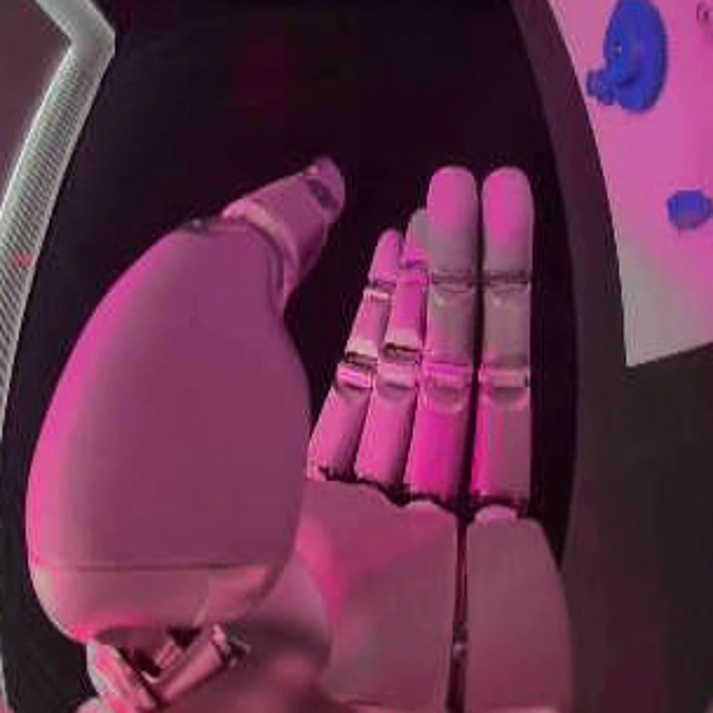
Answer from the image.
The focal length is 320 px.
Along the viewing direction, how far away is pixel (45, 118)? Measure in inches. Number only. 30.6
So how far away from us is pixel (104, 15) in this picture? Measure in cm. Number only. 85.3
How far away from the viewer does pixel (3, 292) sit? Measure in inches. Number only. 28.8
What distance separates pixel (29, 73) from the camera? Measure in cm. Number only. 63.9
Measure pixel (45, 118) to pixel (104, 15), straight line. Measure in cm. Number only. 57.7
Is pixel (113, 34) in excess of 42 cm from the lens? yes
